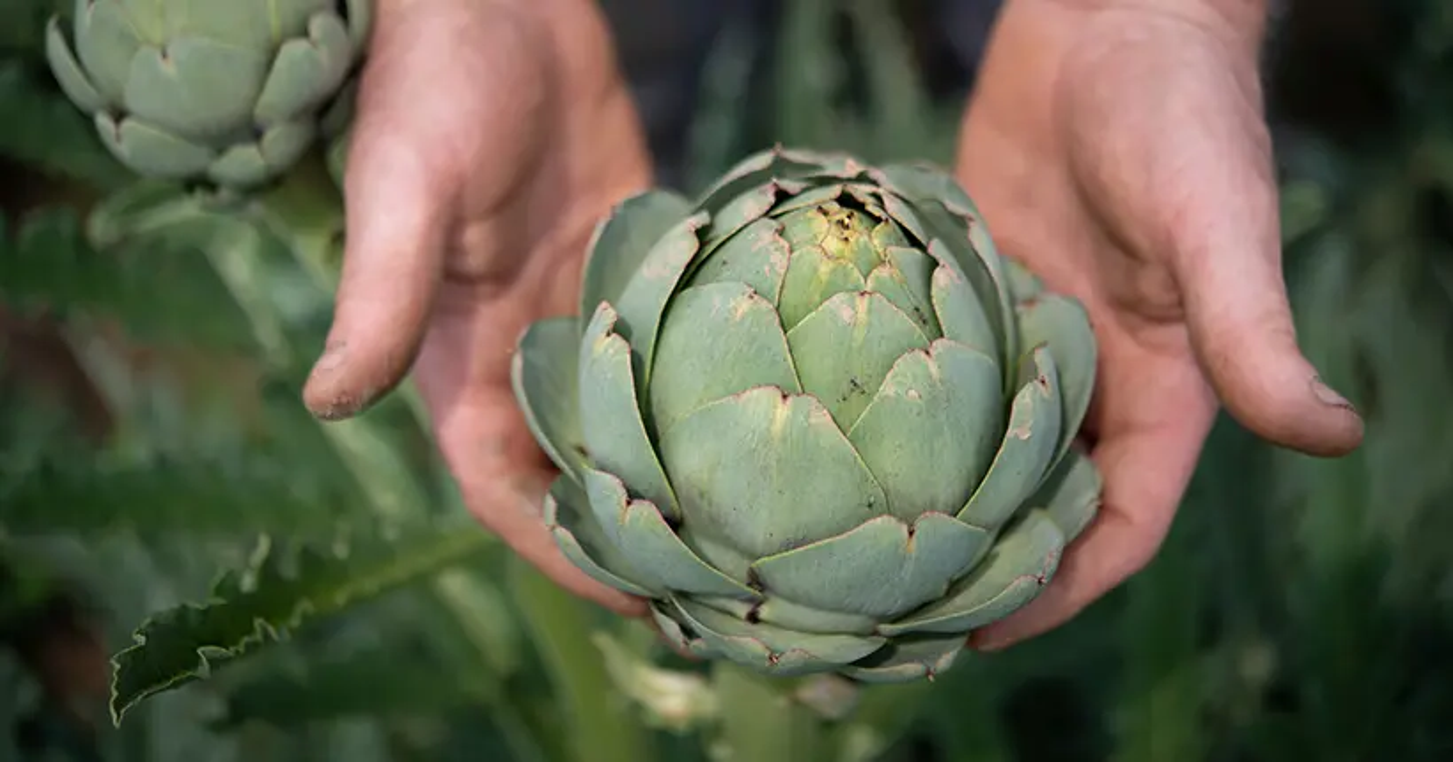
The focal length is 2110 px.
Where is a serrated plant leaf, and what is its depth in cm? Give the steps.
Pixel: (277, 605)
Edge pixels: (114, 672), (475, 527)
Size in the image = √((475 - 114)² + (672 - 527)²) = 389 px
Real size ≈ 8.3 cm
Distance = focal length × real size / size in the image = 2110 × 8.3 / 389 = 45.0 cm
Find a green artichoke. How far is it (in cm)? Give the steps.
Pixel: (815, 415)
Edge pixels: (523, 335), (1097, 495)
Size in the image = √((1097 - 523)² + (495 - 335)²) = 596 px
Real size ≈ 11.7 cm
Distance = focal length × real size / size in the image = 2110 × 11.7 / 596 = 41.4 cm
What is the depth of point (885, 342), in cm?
41.2
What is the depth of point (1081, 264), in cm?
50.6
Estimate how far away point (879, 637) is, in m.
0.41
